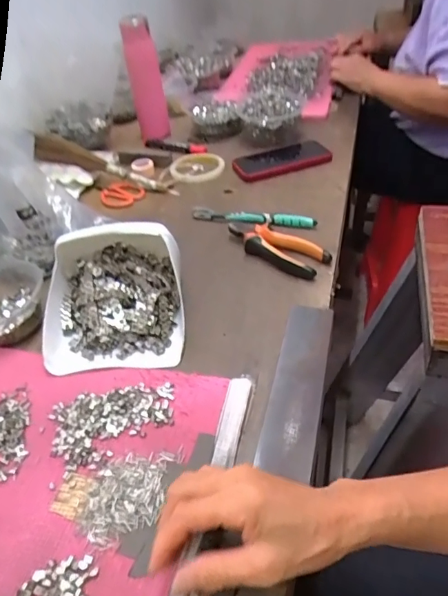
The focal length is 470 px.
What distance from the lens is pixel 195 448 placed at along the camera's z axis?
1.356ft

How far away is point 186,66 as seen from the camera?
3.571 feet

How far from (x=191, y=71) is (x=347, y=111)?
36.4 centimetres

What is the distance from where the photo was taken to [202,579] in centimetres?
29.3

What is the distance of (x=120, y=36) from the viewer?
88.1 cm

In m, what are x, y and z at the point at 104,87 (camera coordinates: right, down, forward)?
(-0.239, -0.421, 0.945)

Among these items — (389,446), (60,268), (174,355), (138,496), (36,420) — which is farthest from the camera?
(389,446)

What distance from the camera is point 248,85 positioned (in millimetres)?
1081

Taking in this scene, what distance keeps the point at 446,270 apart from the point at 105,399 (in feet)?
1.523

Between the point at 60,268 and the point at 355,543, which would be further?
the point at 60,268

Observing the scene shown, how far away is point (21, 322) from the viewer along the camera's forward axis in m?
0.534

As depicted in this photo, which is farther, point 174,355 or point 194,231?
point 194,231

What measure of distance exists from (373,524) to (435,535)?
5.0 cm

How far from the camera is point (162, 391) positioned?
0.461 metres

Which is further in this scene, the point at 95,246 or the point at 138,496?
the point at 95,246

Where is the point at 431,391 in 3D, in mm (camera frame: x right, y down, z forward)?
(263, 118, 598)

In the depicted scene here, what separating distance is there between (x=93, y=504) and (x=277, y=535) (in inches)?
6.58

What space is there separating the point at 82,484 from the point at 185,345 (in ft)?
0.573

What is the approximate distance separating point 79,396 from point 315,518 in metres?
0.262

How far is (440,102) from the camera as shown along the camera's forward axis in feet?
3.172

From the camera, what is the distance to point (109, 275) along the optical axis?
1.776 ft

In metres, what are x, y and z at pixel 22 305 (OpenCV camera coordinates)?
(-0.241, 0.009, 0.564)

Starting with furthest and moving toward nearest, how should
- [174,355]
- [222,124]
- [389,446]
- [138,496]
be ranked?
[222,124] → [389,446] → [174,355] → [138,496]
